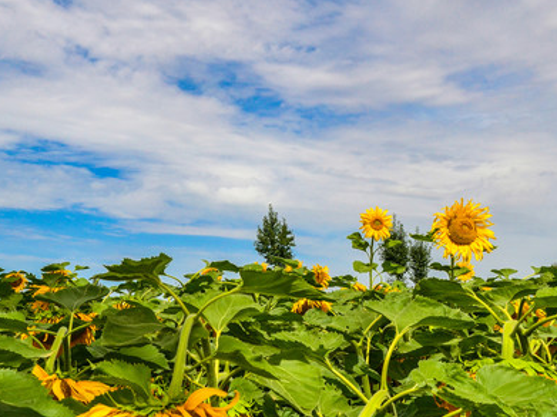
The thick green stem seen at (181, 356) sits 132.0 cm from the camera.
